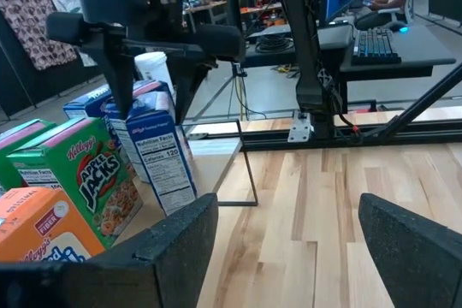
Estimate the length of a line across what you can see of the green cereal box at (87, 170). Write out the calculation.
Actual size ≈ 12.7 cm
Edges: (43, 133), (136, 211)
Size in the image = √((136 − 43)² + (211 − 133)²) = 121 px
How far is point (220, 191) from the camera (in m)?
0.590
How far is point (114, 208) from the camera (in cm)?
29.9
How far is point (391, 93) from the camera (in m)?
2.495
